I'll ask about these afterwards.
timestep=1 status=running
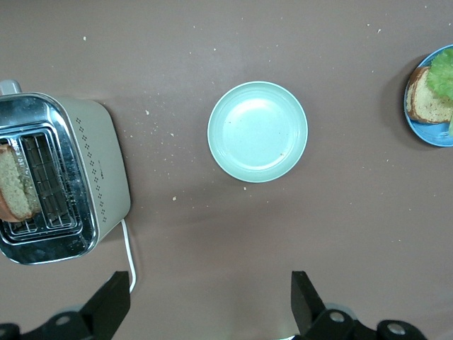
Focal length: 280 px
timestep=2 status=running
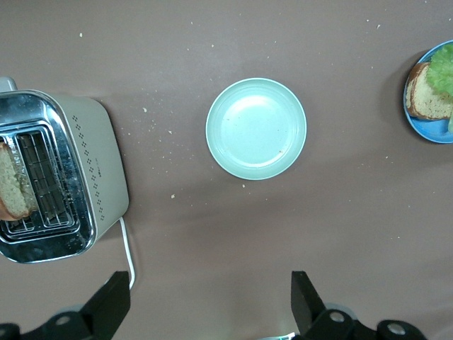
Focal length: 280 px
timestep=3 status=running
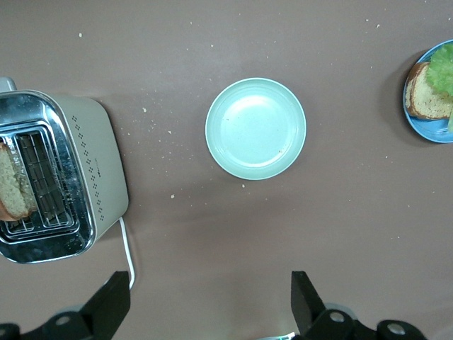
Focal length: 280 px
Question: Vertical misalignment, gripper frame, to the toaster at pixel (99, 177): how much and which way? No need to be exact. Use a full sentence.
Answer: Looking through the wrist camera, the vertical separation between the gripper's forward line and the toaster at pixel (99, 177) is 3 cm up.

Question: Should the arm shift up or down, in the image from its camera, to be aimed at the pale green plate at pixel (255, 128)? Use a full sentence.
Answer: Seen from the hand camera, aiming at the pale green plate at pixel (255, 128) calls for a shift up.

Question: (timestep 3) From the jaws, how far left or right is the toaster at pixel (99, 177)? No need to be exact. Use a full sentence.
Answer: For the fingers to line up with the toaster at pixel (99, 177), the hand should shift 20 cm left.

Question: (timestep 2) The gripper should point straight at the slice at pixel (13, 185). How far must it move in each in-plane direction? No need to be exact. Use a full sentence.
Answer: To aim the arm at the slice at pixel (13, 185), jog it 29 cm left and 3 cm up.

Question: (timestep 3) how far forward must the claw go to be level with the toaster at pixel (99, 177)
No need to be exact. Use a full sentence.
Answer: Measured along the approach axis, the fingertips are short of the toaster at pixel (99, 177) by 29 cm.

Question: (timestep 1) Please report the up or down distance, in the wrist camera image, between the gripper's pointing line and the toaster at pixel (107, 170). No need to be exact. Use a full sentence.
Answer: In the gripper's frame, the toaster at pixel (107, 170) sits relative to its pointing line, up or down, at 4 cm up.

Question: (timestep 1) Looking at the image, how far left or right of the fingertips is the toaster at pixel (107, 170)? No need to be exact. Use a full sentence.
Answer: Compared with the fingertips, the toaster at pixel (107, 170) sits off to the side by 20 cm left.

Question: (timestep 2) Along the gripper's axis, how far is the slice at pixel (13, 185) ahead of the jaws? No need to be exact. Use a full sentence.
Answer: Along the tool axis, the slice at pixel (13, 185) sits beyond the tool tip by 21 cm.

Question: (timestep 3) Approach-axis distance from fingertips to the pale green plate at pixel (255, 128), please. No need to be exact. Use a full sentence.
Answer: Depth-wise, along the approach, the pale green plate at pixel (255, 128) lies in front of the fingers by 41 cm.

